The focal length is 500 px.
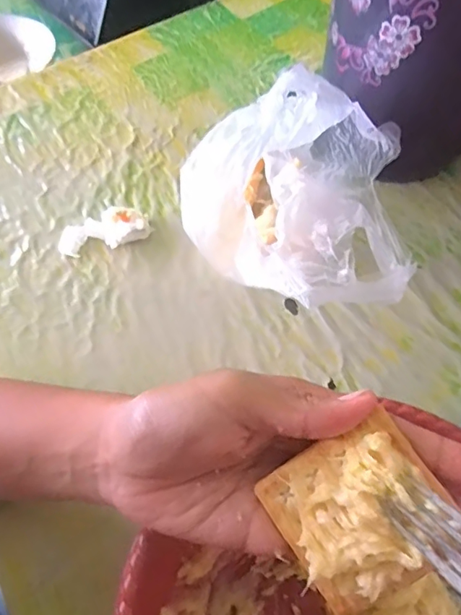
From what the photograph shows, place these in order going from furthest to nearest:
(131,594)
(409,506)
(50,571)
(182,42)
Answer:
(182,42) → (50,571) → (131,594) → (409,506)

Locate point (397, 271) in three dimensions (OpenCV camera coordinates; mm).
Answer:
(111, -24, 334)

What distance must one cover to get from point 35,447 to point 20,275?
19.8cm

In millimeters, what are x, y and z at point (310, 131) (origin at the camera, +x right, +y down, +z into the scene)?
(53, -117, 332)

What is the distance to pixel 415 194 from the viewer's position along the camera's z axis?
440 millimetres

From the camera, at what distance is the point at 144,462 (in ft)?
0.67

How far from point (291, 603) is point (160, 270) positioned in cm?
24.6

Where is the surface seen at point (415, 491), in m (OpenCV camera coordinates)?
(0.071, 0.070, 0.194)

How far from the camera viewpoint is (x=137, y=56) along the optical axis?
0.54 meters

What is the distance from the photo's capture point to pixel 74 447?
231mm

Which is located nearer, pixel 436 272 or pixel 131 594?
pixel 131 594

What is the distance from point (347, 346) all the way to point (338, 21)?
0.789 ft

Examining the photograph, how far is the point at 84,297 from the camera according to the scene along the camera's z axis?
0.39 m

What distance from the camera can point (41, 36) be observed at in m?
0.62

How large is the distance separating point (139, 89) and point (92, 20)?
166mm

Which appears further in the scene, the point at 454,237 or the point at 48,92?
the point at 48,92

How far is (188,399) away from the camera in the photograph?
0.653 feet

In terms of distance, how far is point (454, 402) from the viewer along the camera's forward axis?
1.125ft

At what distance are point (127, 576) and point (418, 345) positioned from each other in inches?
9.74

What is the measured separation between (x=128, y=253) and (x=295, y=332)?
5.91 inches

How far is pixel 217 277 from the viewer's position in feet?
1.30

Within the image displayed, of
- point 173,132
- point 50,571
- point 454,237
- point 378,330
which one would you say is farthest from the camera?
point 173,132

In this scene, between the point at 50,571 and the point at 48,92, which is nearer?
the point at 50,571
